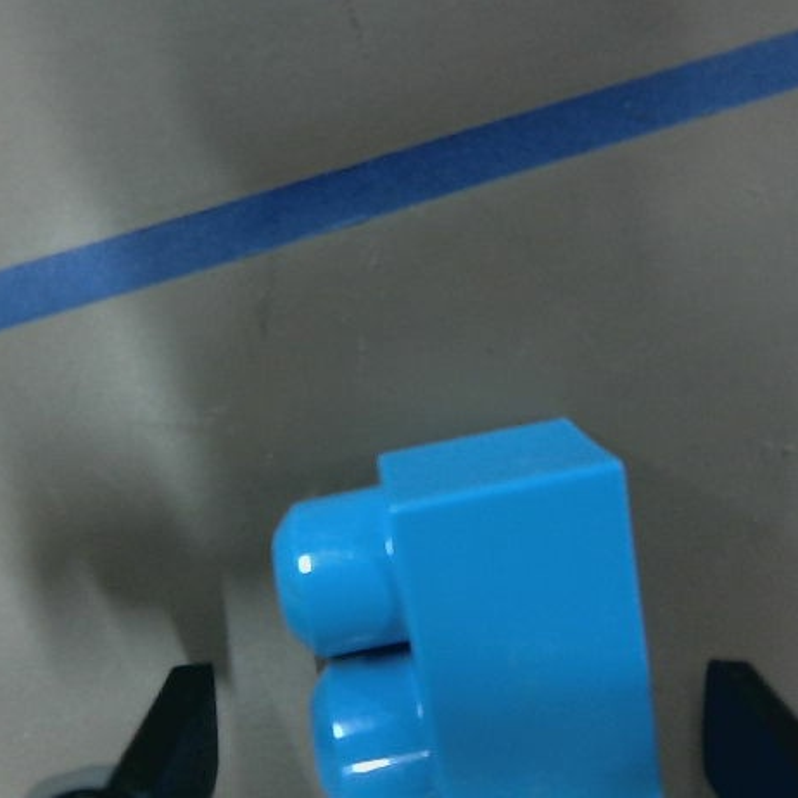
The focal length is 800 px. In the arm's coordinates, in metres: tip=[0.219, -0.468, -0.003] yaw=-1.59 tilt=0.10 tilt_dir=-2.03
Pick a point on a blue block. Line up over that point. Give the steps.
Blue block: at (463, 589)
Going straight down, the gripper lands at: (463, 673)
Gap right in the picture: about -0.004 m
Gap up in the picture: about 0.030 m
Picture right, in the arm's axes = (cos(yaw), sin(yaw)) = (cos(-1.59), sin(-1.59)) = (-0.019, -1.000)
Picture up, in the arm's axes = (-sin(yaw), cos(yaw)) = (1.000, -0.019)
Move = gap right * picture right + gap up * picture up = -0.004 * (-0.019, -1.000) + 0.030 * (1.000, -0.019) = (0.030, 0.003) m
Goal = tip + move = (0.219, -0.468) + (0.030, 0.003) = (0.249, -0.465) m
Distance to move = sqrt(0.030^2 + 0.003^2) = 0.030 m
Lined up already (within 0.02 m)? 0.030 >= 0.02, so no
